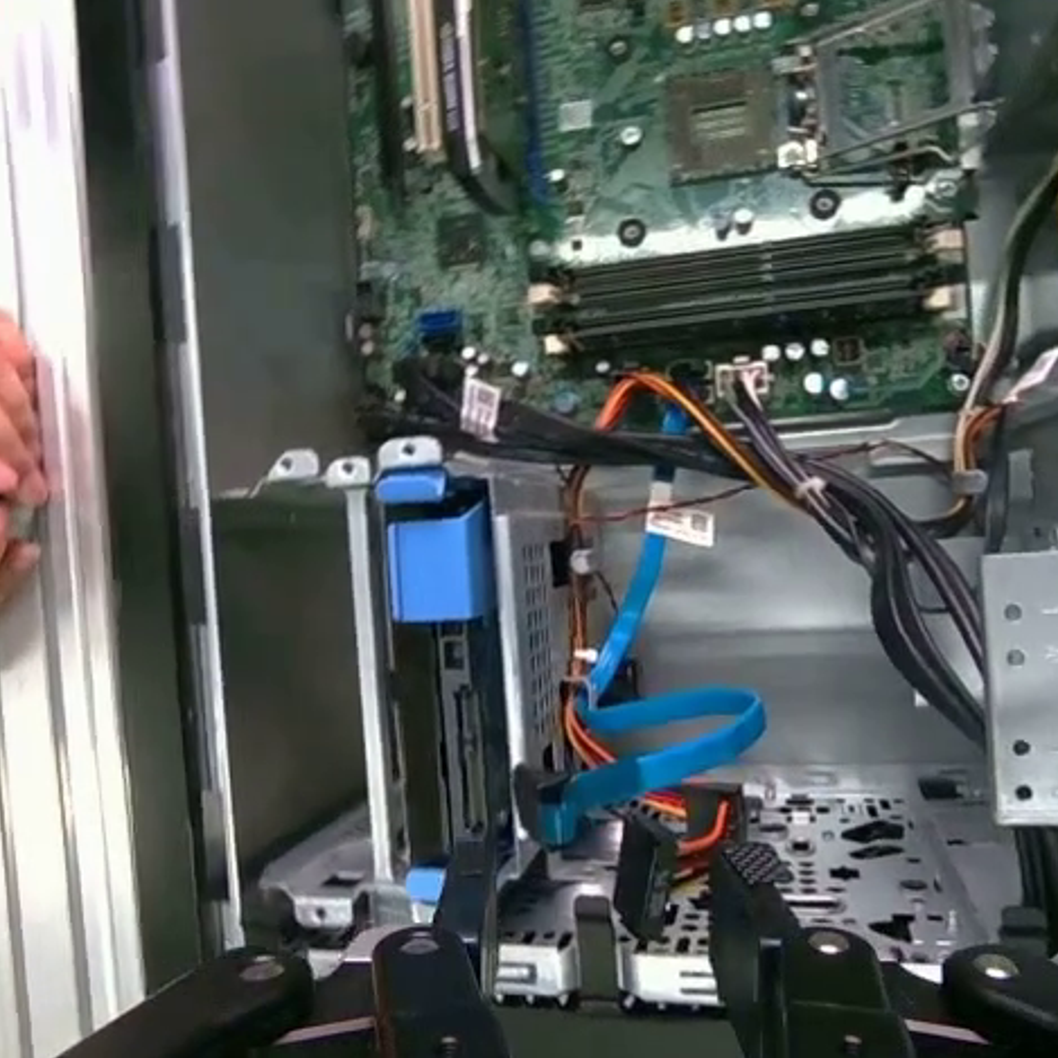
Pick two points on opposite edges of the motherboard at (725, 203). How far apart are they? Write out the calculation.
Physical size ≈ 24.9 cm
Edges: (357, 203), (971, 203)
Size in pixels = 971 − 357 = 614 px
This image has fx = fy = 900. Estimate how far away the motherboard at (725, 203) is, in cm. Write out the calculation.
Distance from the camera = focal length × physical size ÷ size in pixels = 900 × 24.9 ÷ 614 = 36.5 cm
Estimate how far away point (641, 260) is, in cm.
35.4
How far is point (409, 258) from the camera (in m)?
0.39
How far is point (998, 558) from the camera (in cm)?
19.7
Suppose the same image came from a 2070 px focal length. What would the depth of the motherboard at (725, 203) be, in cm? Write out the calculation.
Distance from the camera = focal length × physical size ÷ size in pixels = 2070 × 24.9 ÷ 614 = 83.9 cm
